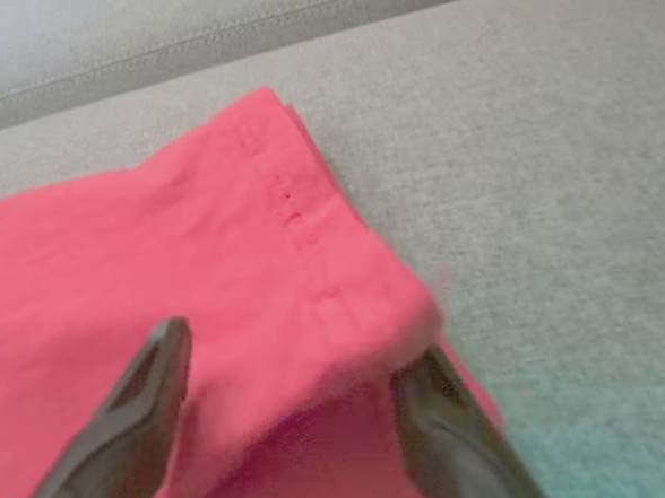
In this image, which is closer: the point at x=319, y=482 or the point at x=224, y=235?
The point at x=319, y=482

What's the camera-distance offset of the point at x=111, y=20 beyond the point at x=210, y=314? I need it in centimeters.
34.9 cm

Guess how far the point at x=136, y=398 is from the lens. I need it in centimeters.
8.4 cm

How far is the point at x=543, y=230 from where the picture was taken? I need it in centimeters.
13.9 cm

